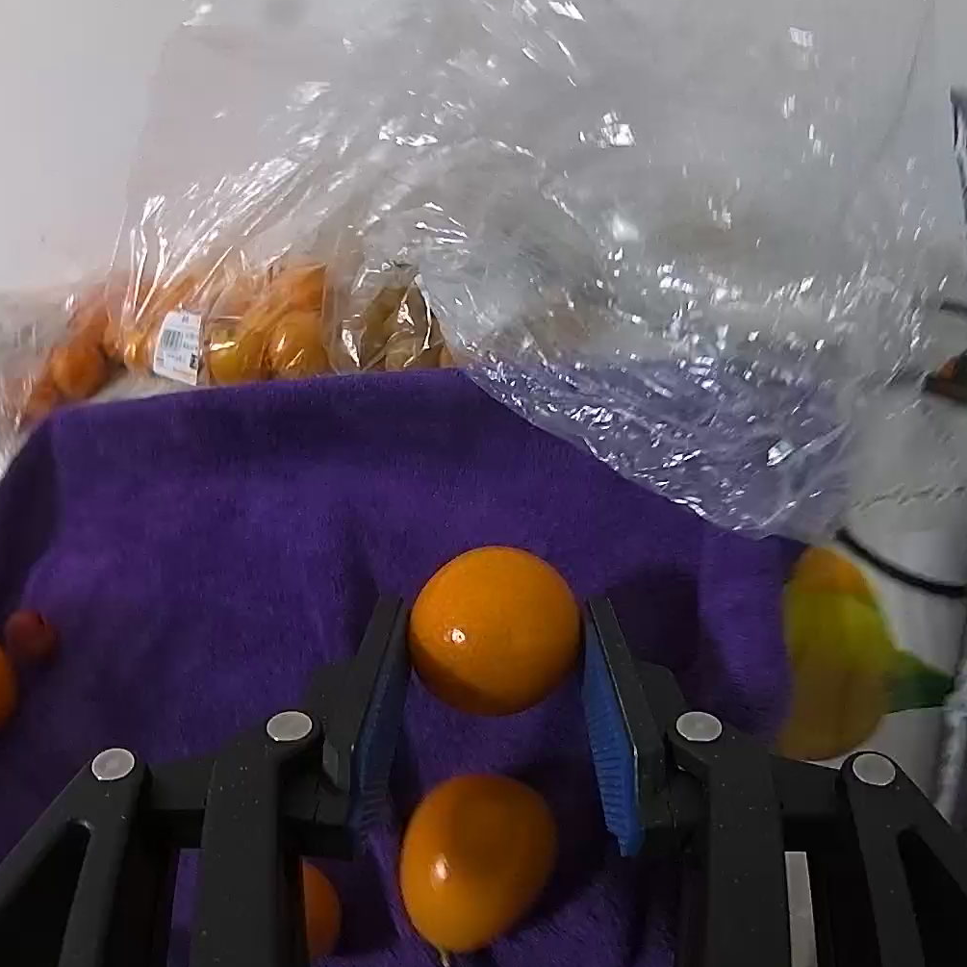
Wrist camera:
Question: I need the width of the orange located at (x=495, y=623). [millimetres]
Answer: Looks like 33 mm.

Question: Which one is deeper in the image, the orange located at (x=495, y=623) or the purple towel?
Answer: The purple towel is further away.

